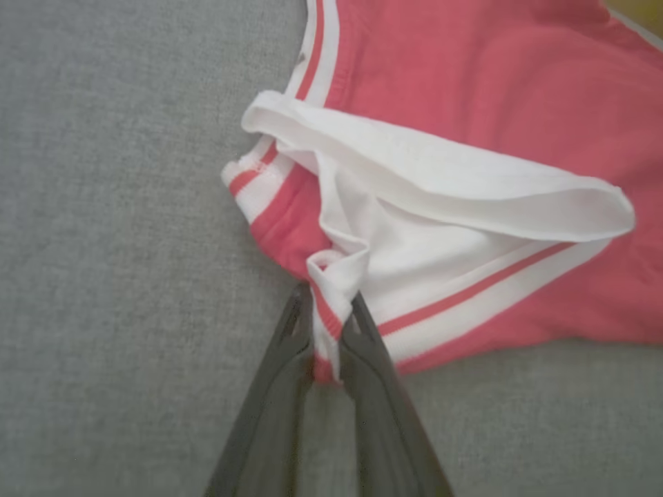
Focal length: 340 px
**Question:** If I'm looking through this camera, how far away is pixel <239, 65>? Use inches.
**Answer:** That's 5 inches.

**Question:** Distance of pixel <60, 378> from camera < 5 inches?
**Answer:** Yes

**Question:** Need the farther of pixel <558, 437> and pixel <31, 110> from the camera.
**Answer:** pixel <558, 437>

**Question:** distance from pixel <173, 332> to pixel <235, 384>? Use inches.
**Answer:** About 1 inch, straight-line.

